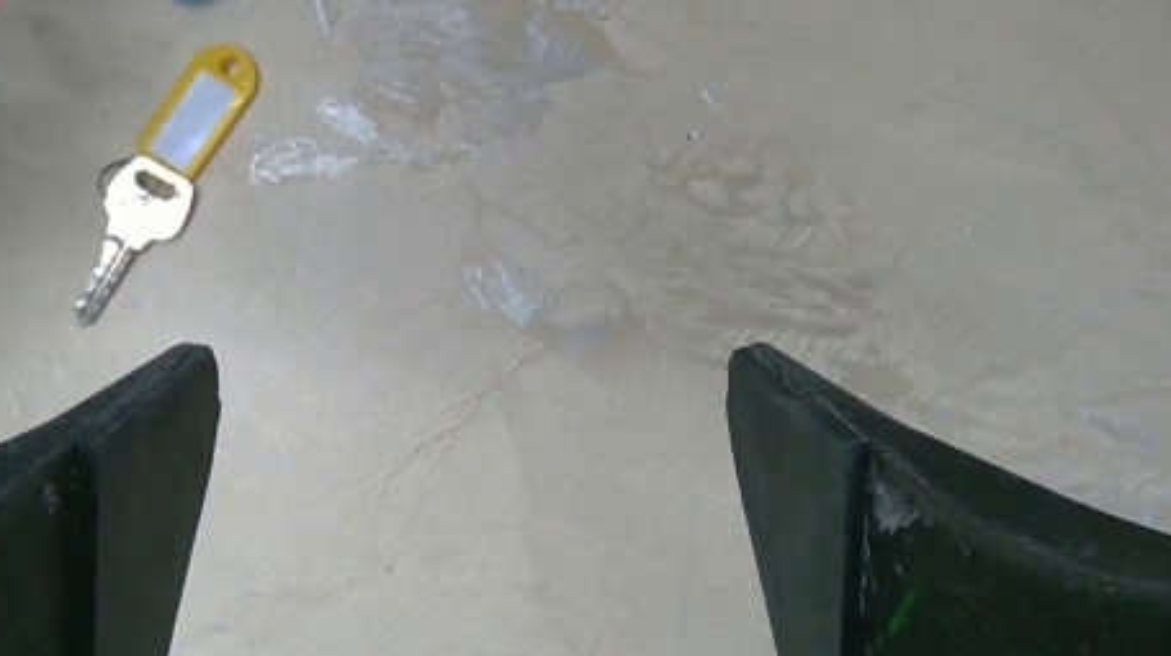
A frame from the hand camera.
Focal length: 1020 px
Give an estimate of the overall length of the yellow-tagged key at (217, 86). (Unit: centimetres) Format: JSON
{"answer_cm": 4.3}
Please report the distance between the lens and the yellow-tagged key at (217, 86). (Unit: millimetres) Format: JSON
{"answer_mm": 313}
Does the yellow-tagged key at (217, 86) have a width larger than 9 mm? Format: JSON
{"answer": true}
